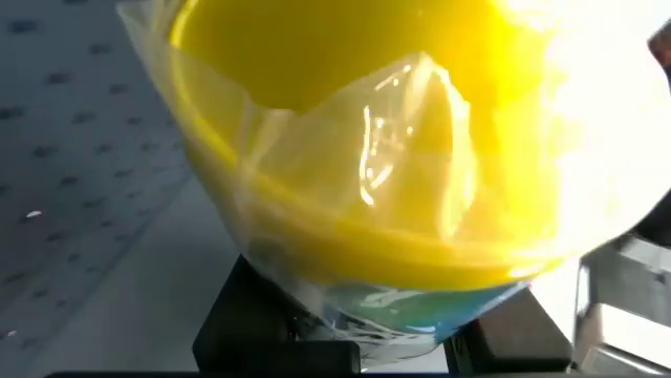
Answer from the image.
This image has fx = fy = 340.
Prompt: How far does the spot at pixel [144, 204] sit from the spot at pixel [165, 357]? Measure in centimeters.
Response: 10.6 cm

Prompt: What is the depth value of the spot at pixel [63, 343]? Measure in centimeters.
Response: 21.8 cm

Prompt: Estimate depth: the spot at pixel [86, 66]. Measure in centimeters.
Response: 16.7 cm

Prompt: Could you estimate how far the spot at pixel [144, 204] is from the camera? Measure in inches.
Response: 9.8 in

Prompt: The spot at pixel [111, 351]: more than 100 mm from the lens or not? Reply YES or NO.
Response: YES

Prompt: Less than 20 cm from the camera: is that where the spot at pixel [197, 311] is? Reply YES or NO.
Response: NO

